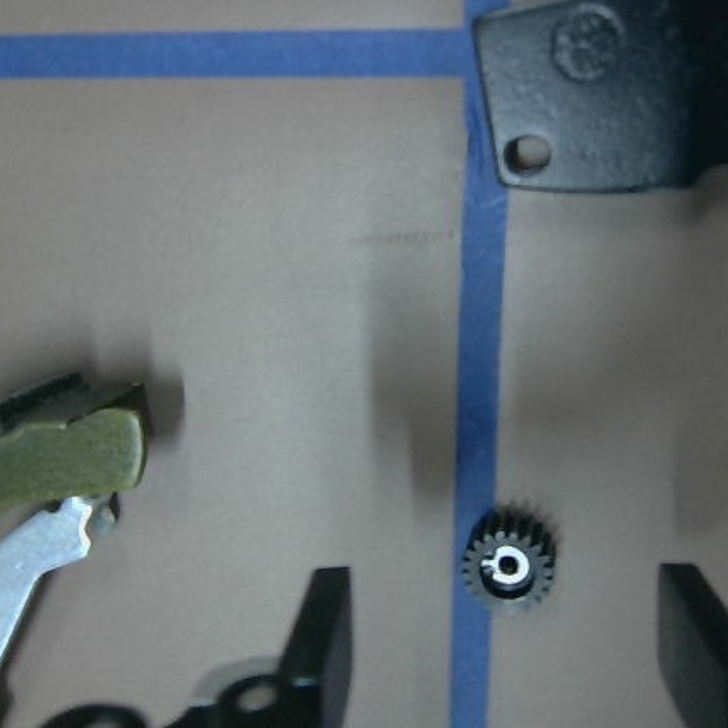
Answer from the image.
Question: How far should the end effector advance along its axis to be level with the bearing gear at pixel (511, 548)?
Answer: 2.7 centimetres

